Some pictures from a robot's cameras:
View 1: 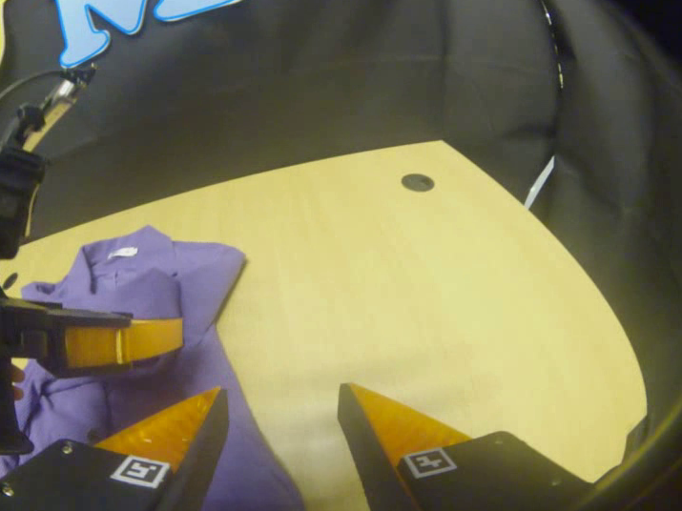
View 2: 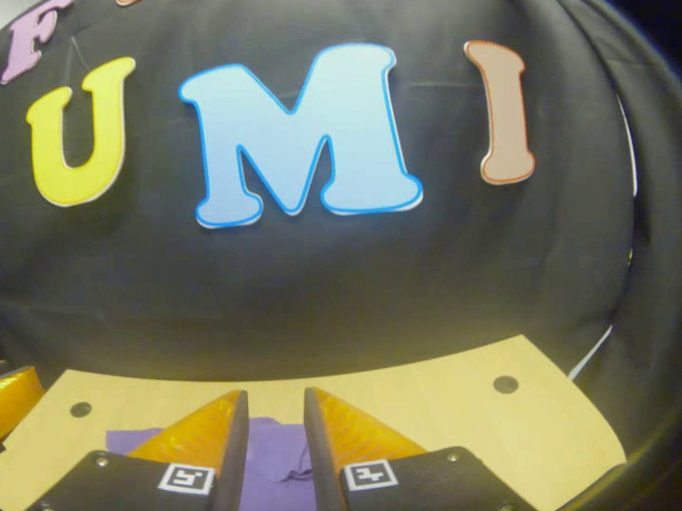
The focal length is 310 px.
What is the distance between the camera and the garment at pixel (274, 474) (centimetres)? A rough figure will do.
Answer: Approximately 33 centimeters
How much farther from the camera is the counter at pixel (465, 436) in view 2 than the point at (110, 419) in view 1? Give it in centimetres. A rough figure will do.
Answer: 19 centimeters
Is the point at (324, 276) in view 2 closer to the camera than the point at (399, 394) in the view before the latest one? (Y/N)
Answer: N
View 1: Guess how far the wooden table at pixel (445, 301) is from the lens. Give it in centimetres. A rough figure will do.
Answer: Approximately 33 centimeters
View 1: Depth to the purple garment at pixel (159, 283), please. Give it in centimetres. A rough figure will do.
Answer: Approximately 32 centimeters
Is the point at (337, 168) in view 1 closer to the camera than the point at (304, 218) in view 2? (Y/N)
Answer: N
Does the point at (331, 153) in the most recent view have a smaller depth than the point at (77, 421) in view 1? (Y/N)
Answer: N
